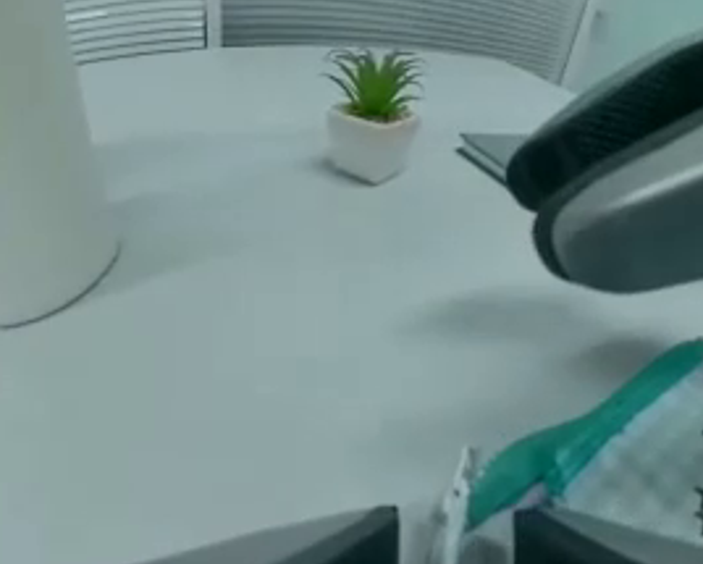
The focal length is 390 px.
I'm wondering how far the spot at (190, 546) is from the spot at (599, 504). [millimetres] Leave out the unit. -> 126
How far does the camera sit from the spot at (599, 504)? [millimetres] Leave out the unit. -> 93
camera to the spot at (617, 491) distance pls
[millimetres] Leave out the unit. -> 90
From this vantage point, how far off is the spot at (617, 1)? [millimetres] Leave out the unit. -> 1442
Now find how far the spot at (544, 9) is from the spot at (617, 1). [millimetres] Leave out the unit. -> 982
